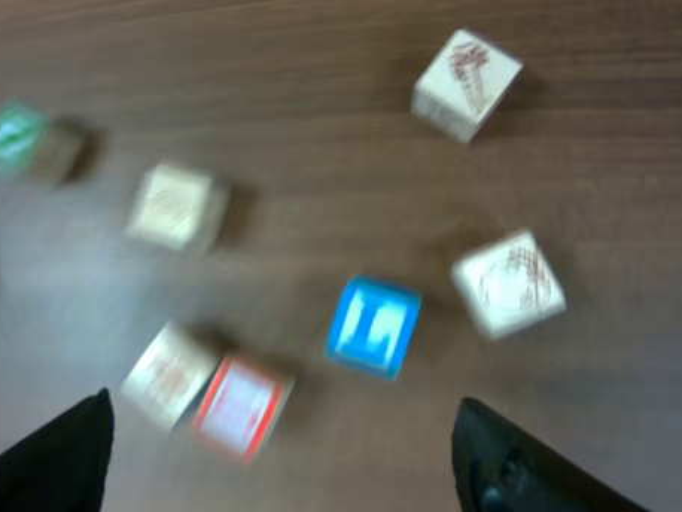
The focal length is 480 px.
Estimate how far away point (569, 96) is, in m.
0.217
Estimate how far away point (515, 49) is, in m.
0.224
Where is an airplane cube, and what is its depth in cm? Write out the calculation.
Pixel: (378, 310)
Opposite edges: (359, 367), (387, 284)
Apparent size = sqrt((387 - 359)**2 + (367 - 284)**2) = 88 px
Real size ~ 3.5 cm
Depth = focal length * real size / apparent size = 480 * 3.5 / 88 = 19.1 cm
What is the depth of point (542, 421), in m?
0.205
